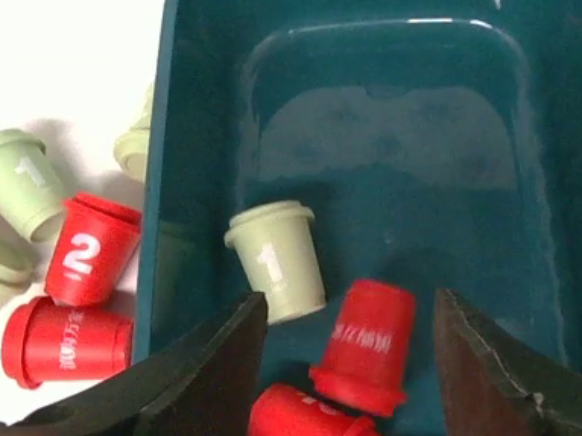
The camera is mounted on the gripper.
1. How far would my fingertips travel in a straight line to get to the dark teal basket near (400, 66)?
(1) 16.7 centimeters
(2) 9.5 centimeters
1
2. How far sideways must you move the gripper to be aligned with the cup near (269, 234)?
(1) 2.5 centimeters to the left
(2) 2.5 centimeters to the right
1
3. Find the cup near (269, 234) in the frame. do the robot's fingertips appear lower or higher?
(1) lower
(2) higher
1
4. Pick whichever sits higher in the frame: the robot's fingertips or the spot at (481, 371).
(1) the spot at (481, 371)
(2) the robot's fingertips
2
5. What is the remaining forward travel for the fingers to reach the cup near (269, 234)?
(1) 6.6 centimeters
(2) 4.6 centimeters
1
